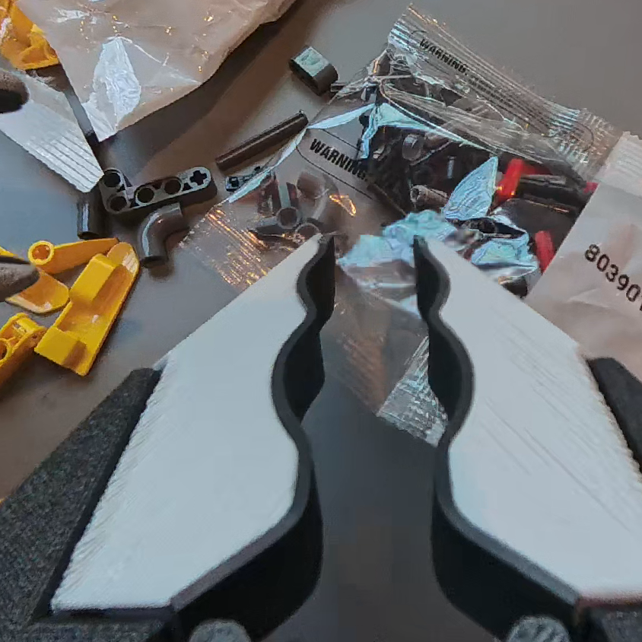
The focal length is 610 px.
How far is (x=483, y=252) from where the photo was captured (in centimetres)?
16.8

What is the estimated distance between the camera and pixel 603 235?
0.519ft

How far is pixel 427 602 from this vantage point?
6.08 inches

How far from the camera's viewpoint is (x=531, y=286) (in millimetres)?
160

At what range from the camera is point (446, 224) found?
174 millimetres

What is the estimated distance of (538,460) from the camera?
0.077 metres

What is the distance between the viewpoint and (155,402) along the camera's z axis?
0.091 metres

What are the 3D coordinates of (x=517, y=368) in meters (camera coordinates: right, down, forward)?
(0.031, 0.007, 0.092)

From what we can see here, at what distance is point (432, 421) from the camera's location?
0.535 ft

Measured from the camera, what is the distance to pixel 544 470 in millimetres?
76
